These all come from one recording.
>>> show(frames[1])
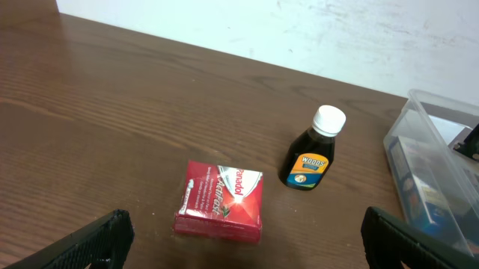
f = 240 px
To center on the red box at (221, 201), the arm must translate left.
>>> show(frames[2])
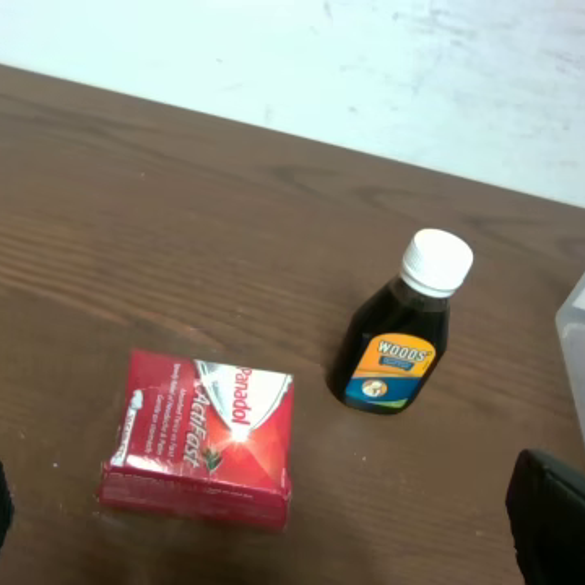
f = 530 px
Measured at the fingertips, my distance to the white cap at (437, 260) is 18.6 cm.
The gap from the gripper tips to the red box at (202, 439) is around 14.8 cm.
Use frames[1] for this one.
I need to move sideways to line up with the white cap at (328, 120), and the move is 9.0 cm right.
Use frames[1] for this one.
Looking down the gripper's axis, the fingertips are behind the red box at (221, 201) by 11.5 cm.
